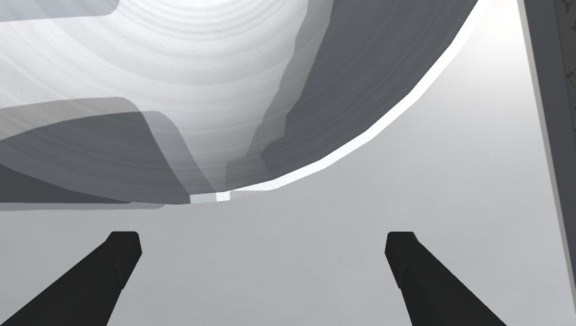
[request] Would you say the point at (3, 125) is left or right of the gripper?
[reply] Left
[request] Using the camera on the wrist, should the hand be nudged up or down to point right at the point at (3, 125)?
[reply] Up
[request] How far is the point at (31, 19) from the fingertips, broken down into sideways, up-down and forward-back (cm)? Roughly is fine.
[reply] Left: 8cm / up: 6cm / forward: 4cm
[request] Is the tool tip left of the point at (358, 324)?
[reply] Yes
[request] Does the TCP fall short of the point at (358, 324) after 10cm along its heading?
[reply] No
[request] Tell me whether the point at (358, 324) is above or below the gripper axis in the wrist view, and how far. Answer in cm. Roughly is fine.
[reply] Down: 12cm
